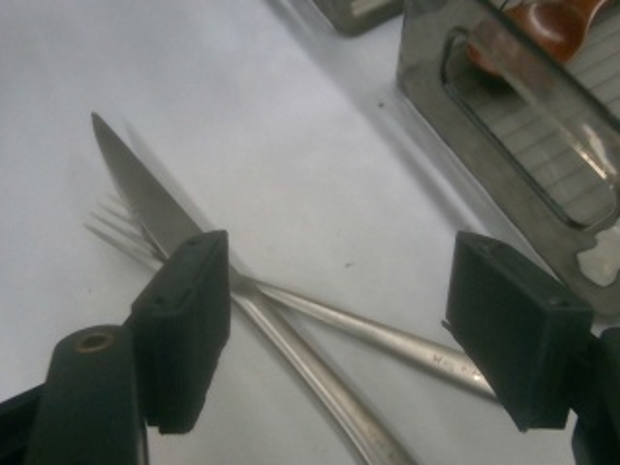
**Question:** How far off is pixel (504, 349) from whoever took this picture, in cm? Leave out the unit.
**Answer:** 8.1

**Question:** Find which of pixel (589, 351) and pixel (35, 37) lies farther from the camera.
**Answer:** pixel (35, 37)

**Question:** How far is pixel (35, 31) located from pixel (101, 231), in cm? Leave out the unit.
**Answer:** 15.5

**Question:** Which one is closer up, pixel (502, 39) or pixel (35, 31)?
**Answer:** pixel (502, 39)

